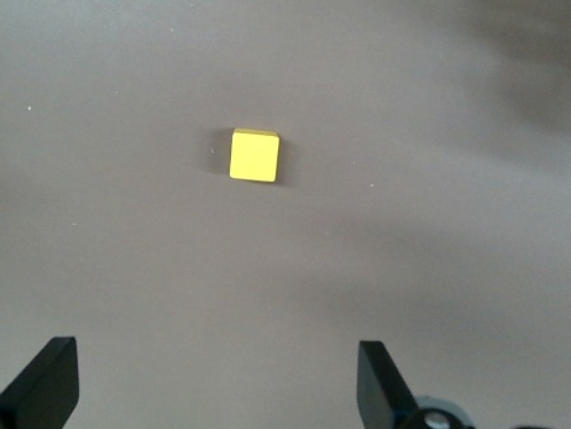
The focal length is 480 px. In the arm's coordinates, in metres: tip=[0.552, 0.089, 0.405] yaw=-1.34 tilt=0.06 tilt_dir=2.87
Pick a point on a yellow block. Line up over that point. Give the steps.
Yellow block: pixel (255, 148)
Spot straight below the gripper: (251, 174)
Error right in the image ~ 0.005 m
Error up in the image ~ 0.029 m
Image right, in the arm's axes = (cos(yaw), sin(yaw)) = (cos(-1.34), sin(-1.34)) = (0.229, -0.973)
Image up, in the arm's axes = (-sin(yaw), cos(yaw)) = (0.973, 0.229)
Move = error right * image right + error up * image up = 0.005 * (0.229, -0.973) + 0.029 * (0.973, 0.229) = (0.029, 0.002) m
New position = tip + move = (0.552, 0.089) + (0.029, 0.002) = (0.581, 0.091) m
Distance to move = sqrt(0.029**2 + 0.002**2) = 0.029 m
Already lined up (within 0.02 m)? 0.029 >= 0.02, so no
